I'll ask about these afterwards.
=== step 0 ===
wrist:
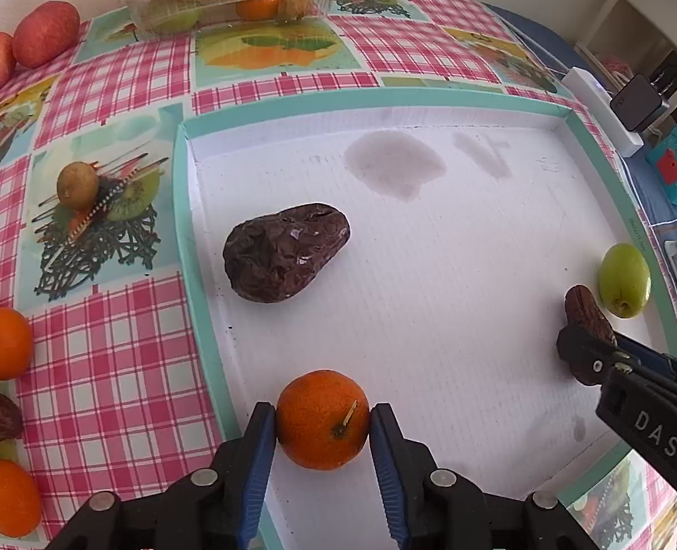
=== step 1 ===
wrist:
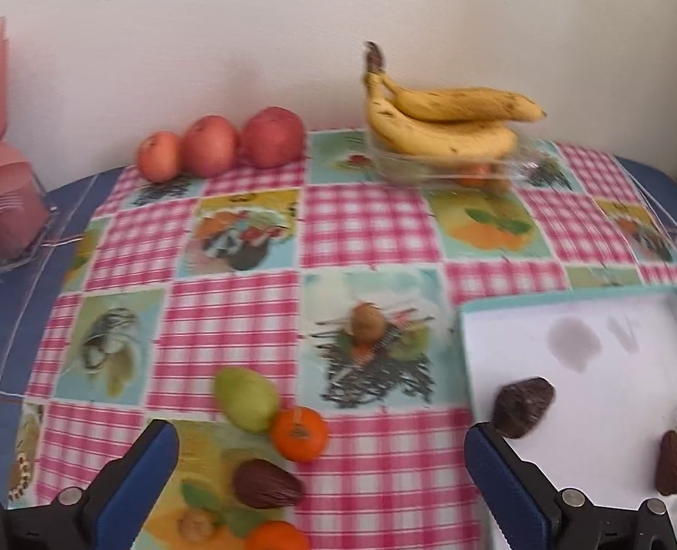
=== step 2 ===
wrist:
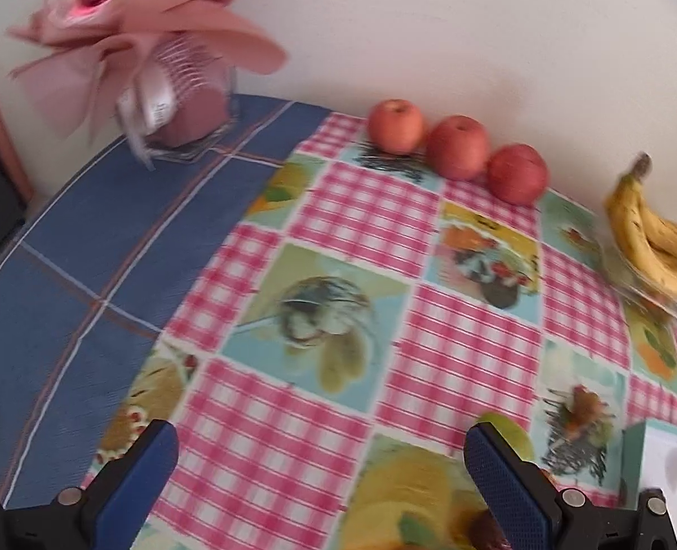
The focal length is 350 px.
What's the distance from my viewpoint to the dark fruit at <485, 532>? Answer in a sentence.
I'd say 15.1 cm.
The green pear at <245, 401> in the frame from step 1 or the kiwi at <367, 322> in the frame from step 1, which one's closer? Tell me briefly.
the green pear
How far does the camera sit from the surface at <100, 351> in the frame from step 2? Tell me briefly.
Depth: 22.0 cm.
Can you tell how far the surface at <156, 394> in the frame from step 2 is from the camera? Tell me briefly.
20.8 cm or so.
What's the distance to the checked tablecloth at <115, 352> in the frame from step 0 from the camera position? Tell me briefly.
12.8 cm.
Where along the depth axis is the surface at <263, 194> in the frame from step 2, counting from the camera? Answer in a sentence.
That's 32.9 cm.
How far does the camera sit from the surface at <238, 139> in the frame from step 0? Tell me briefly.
16.7 cm from the camera.
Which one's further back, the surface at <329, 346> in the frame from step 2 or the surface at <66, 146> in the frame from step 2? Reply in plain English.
The surface at <66, 146> in the frame from step 2, by depth.
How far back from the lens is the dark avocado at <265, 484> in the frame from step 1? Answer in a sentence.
I'd say 16.9 cm.
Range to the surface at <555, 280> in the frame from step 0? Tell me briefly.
17.7 cm.
